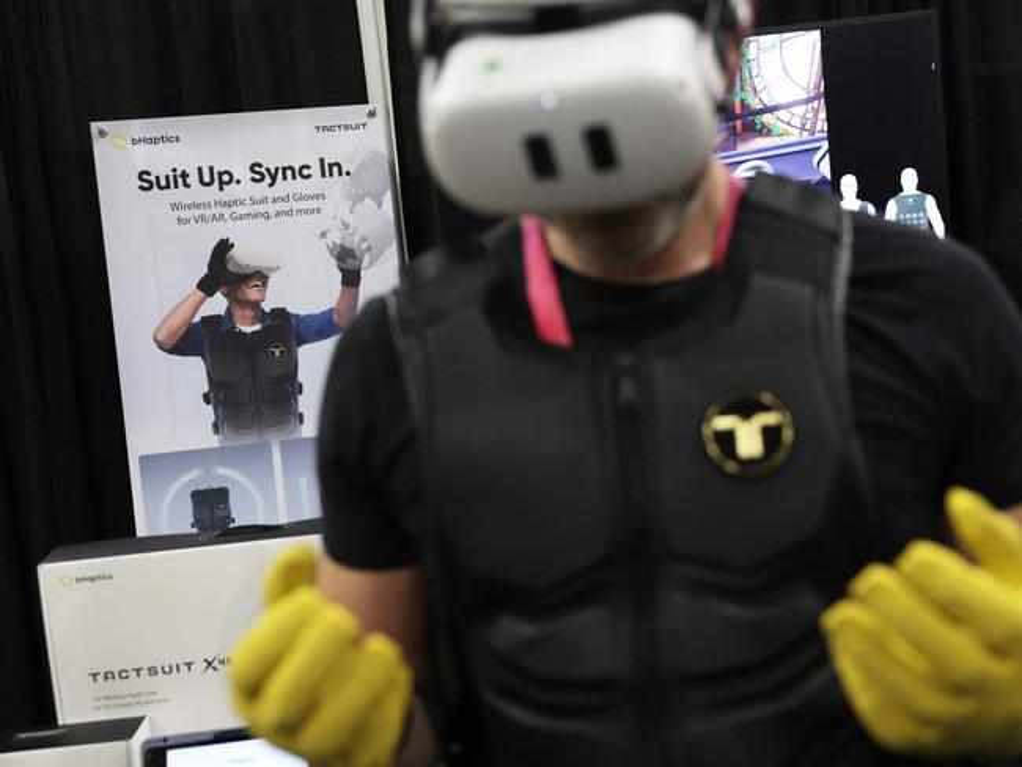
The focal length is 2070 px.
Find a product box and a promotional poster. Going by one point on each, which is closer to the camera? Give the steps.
Product box: pixel (154, 623), depth ~ 296.0 cm
Promotional poster: pixel (236, 297), depth ~ 384.9 cm
Compare the depths: 296.0 < 384.9
Closer to the camera: product box
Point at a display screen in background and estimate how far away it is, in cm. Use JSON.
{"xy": [843, 109], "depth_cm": 402.7}
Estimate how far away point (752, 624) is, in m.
2.072
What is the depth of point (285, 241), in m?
3.863
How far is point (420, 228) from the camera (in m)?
4.199
